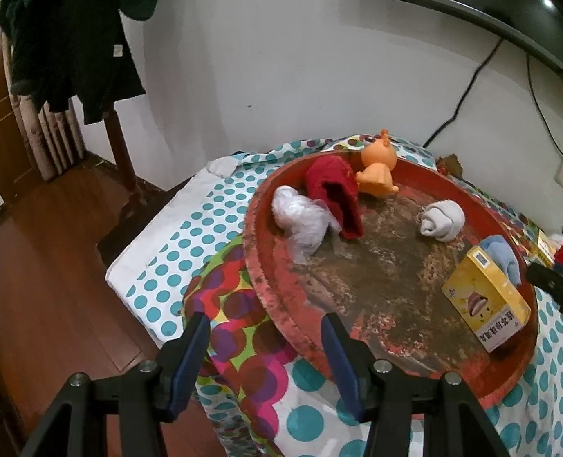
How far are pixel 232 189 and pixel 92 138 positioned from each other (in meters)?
1.91

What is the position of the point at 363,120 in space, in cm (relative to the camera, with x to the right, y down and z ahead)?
(17.7, -23.2, 48.3)

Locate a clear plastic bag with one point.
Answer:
(301, 221)

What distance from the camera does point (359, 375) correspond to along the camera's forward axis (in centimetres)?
6.9

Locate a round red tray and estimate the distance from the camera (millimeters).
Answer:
(269, 294), 152 millimeters

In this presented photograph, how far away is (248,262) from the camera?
0.17 m

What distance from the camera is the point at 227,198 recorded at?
1.783 feet

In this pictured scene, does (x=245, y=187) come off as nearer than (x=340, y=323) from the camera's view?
No

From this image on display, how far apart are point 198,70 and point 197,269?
625 millimetres

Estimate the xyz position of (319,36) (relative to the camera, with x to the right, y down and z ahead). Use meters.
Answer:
(0.088, -0.410, 0.415)

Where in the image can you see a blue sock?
(504, 258)

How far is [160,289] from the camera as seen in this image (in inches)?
14.05

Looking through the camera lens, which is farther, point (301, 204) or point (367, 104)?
point (367, 104)

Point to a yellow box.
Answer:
(487, 303)

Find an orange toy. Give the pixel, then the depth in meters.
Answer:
(377, 168), 0.276 meters

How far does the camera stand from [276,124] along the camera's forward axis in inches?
24.23

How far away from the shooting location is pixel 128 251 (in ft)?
1.34

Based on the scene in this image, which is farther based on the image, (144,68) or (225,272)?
(144,68)

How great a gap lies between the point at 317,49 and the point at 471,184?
41.6cm

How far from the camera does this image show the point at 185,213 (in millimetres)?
500

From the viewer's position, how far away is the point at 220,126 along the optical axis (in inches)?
28.58

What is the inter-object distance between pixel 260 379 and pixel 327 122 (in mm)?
535

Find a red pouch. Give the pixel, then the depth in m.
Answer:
(334, 196), 0.226 m
